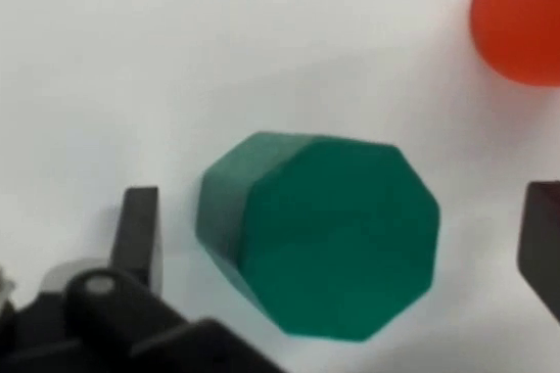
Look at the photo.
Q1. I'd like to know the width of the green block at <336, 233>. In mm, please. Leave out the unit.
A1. 52

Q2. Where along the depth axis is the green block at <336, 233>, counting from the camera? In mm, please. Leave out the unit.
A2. 148

